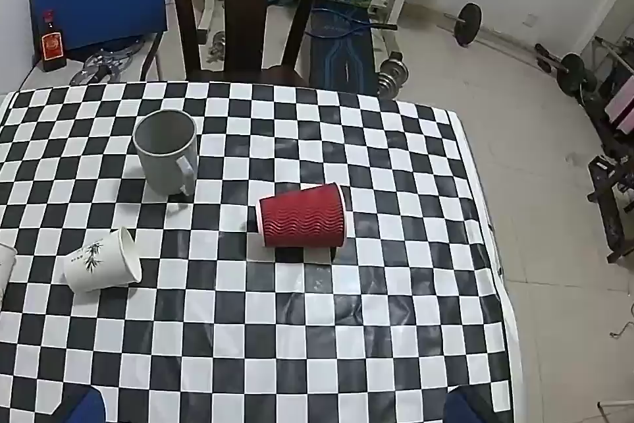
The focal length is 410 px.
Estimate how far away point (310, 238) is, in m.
0.526
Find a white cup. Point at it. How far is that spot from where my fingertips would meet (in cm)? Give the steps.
Where the fingertips would meet: at (277, 383), depth ≈ 12.9 cm
White cup: at (106, 263), depth ≈ 46.7 cm
Ahead = object depth - fingertip depth = 46.7 - 12.9 = 33.8 cm
Right of the fingertips ≈ -20.5 cm
Down from the fingertips ≈ -4.6 cm
Straight-line distance = sqrt(ahead^2 + right^2 + down^2) = sqrt(33.8^2 + (-20.5)^2 + (-4.6)^2) = 39.8 cm
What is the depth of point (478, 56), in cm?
209.7
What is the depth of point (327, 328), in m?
0.530
